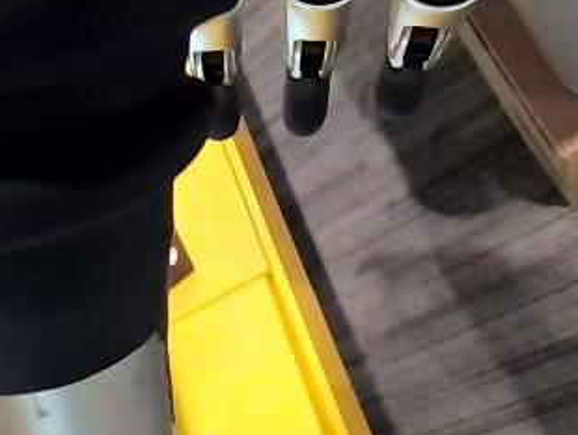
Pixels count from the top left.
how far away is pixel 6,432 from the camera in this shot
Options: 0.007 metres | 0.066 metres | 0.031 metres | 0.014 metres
0.066 metres
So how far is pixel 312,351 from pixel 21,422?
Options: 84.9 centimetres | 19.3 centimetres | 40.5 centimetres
40.5 centimetres
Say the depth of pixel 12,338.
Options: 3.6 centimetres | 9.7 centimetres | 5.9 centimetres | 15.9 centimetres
5.9 centimetres
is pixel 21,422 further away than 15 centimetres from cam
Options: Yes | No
No
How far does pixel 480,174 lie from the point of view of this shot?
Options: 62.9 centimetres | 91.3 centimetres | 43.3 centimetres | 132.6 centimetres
62.9 centimetres
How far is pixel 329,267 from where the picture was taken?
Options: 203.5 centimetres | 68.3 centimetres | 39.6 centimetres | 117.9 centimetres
68.3 centimetres
